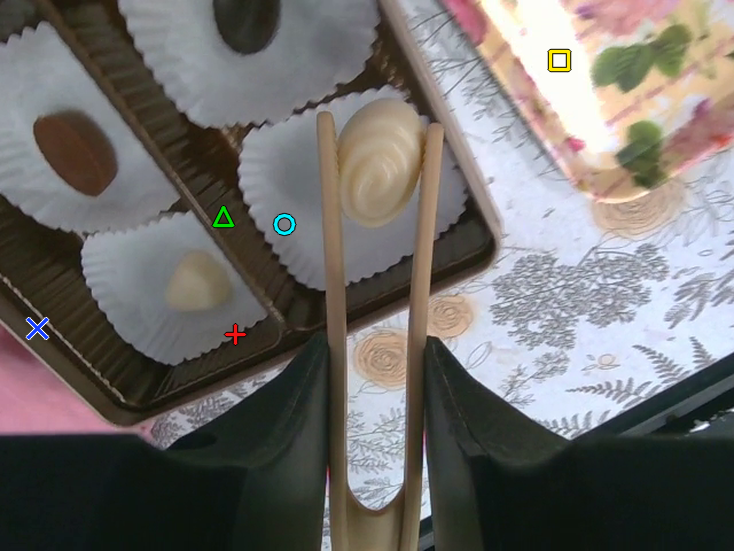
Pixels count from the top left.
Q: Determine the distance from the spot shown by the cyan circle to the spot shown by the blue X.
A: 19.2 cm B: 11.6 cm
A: B: 11.6 cm
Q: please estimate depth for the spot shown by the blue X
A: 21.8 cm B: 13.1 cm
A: A: 21.8 cm
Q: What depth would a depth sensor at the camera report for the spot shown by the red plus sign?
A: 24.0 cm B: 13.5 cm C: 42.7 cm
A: A: 24.0 cm
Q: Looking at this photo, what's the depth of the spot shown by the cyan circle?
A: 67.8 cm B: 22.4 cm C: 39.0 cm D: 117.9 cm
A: B: 22.4 cm
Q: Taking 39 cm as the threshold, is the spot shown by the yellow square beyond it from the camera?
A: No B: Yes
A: A: No
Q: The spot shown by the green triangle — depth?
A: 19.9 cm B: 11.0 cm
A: A: 19.9 cm
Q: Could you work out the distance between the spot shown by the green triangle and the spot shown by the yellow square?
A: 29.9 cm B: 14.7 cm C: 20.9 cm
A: B: 14.7 cm
